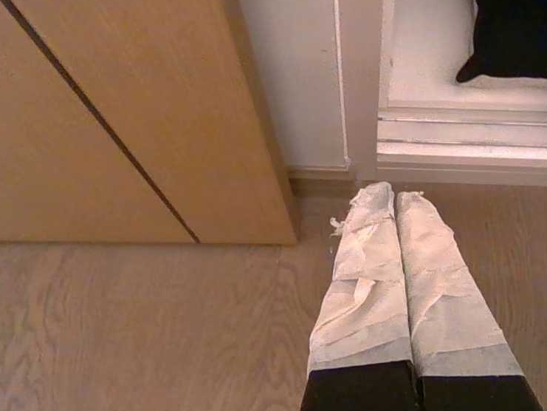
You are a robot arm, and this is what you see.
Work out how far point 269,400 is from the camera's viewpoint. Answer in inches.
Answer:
26.3 in
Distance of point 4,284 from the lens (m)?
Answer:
0.816 m
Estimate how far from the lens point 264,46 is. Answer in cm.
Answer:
53.5 cm
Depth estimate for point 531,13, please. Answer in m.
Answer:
0.709 m
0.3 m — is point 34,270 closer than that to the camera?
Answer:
no
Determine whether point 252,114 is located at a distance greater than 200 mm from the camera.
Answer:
yes
